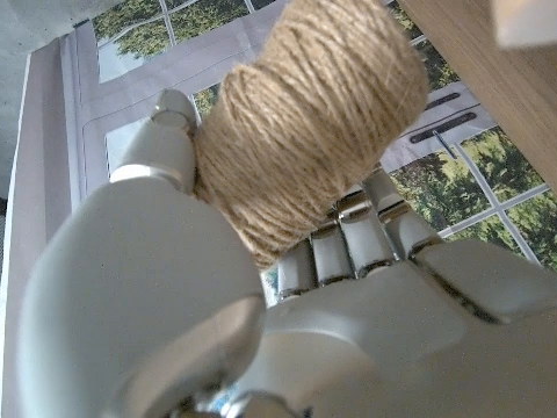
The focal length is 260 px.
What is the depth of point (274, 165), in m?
0.09
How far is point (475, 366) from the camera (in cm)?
4.9
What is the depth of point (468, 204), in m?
0.40
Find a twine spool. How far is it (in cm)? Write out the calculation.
Pixel: (316, 106)
Edges: (241, 65), (365, 175)
Span in pixels = √((365 - 241)² + (175 - 65)²) = 166 px
Real span ≈ 5.8 cm
Depth = focal length × real span / span in pixels = 260 × 5.8 / 166 = 9.1 cm
